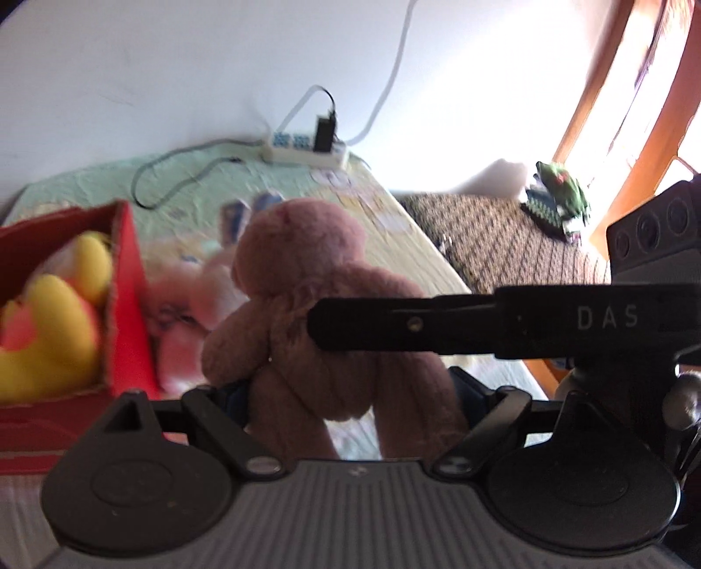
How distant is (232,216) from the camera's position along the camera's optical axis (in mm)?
264

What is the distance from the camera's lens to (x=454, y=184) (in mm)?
985

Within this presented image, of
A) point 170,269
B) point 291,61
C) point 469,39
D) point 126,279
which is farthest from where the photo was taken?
point 469,39

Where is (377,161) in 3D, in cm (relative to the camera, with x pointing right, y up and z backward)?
(5.0, 33.5, -80.7)

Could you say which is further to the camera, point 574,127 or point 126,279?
point 574,127

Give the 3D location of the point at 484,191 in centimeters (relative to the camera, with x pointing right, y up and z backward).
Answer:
(45.1, 35.3, -106.8)

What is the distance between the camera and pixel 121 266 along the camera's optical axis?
18.2 centimetres

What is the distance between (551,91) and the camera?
0.823 m

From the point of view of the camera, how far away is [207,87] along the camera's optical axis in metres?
0.493

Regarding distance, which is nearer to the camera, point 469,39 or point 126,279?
point 126,279

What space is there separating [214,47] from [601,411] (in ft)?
2.296

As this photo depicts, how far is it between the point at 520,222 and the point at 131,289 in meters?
1.039

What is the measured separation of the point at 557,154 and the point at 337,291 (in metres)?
1.366

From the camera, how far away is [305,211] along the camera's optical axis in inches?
5.03

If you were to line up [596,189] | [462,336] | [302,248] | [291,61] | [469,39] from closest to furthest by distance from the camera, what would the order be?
[462,336], [302,248], [291,61], [469,39], [596,189]

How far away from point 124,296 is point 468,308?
0.705ft

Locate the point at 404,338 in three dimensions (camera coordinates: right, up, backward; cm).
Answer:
(1.4, -1.5, -9.7)

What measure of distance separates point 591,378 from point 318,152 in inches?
23.01

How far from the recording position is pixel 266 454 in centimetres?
6.4

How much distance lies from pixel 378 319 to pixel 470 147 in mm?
974

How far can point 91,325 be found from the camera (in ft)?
0.433

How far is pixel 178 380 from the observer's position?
0.790 feet
